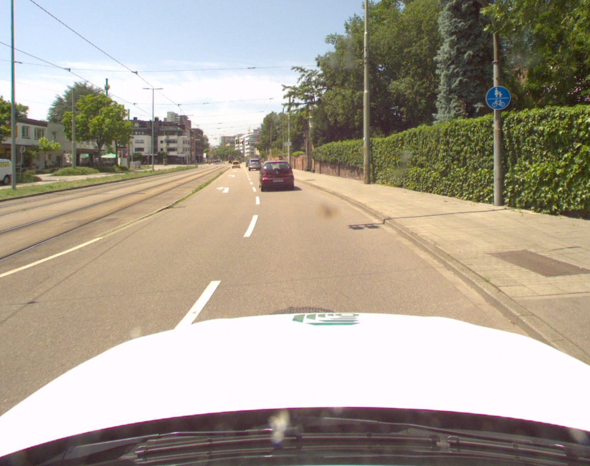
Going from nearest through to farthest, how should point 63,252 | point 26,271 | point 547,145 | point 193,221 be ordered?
point 26,271, point 63,252, point 547,145, point 193,221

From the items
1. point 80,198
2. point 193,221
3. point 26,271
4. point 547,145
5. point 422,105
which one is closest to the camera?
point 26,271

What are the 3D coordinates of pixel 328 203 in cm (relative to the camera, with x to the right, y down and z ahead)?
(116, -99, 1365)

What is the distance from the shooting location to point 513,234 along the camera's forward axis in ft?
23.0

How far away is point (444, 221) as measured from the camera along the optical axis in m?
8.63

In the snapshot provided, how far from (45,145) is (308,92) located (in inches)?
1378

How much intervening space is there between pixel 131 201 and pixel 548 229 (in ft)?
49.1

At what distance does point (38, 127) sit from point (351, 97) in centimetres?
4655

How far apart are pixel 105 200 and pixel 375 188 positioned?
37.0 feet

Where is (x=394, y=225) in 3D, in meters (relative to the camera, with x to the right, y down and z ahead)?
(2.10, -0.17, 8.54)

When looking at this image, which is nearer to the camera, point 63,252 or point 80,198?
point 63,252

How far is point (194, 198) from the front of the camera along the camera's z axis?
17895 millimetres

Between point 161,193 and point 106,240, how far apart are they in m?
12.7

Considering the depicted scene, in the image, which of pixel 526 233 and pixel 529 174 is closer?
pixel 526 233

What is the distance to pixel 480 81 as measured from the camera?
14375mm

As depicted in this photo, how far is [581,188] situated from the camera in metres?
7.84

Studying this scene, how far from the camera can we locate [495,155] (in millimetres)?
10314

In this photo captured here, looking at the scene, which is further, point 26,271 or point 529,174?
point 529,174

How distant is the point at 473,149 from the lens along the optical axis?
1142 cm

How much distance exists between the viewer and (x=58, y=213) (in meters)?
13.5

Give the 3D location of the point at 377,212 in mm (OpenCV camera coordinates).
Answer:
(2152, -539, 10467)

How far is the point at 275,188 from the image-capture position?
70.1 ft

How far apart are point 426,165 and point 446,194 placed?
1606 mm
